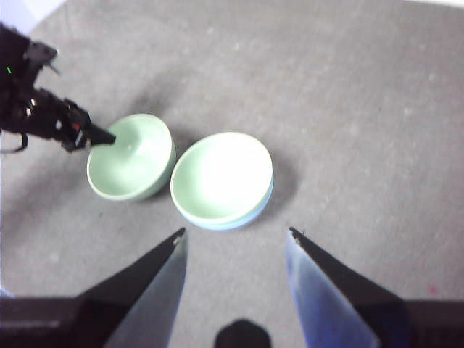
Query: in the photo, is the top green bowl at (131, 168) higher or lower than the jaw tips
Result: higher
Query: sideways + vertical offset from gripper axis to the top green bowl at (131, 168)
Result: 16.6cm to the left, 10.7cm down
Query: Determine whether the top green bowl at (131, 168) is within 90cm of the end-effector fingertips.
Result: yes
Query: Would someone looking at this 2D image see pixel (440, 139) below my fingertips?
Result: no
